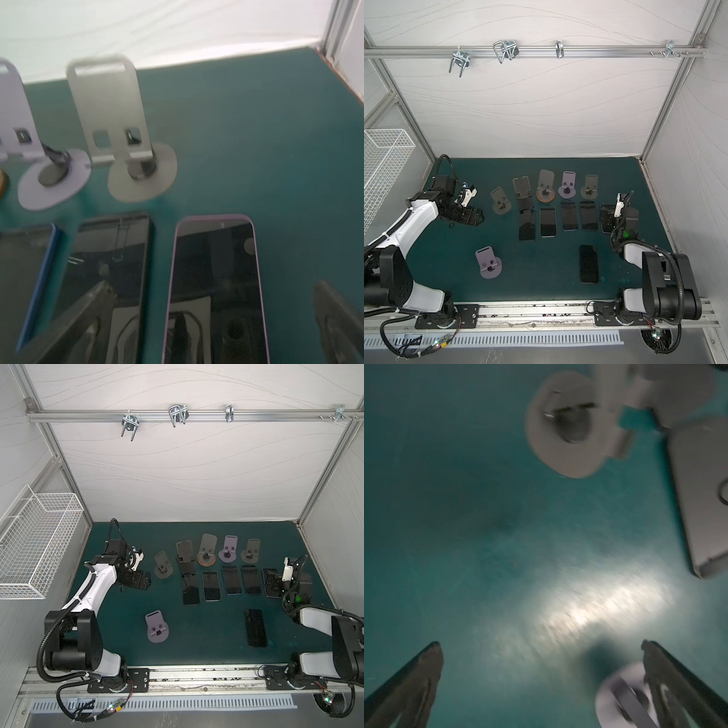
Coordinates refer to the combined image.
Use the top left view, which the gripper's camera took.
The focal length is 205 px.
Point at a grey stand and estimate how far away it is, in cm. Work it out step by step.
Location: (113, 104)
Edges: (86, 142), (144, 114)
Apparent size = sqrt((144 - 86)^2 + (142 - 114)^2) = 64 px
Real size ≈ 6.0 cm
Depth = focal length * real size / apparent size = 205 * 6.0 / 64 = 19.2 cm
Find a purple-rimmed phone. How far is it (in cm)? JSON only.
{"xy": [214, 268], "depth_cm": 17.7}
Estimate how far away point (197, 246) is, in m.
0.189
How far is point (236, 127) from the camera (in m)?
0.282
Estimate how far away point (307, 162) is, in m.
0.239
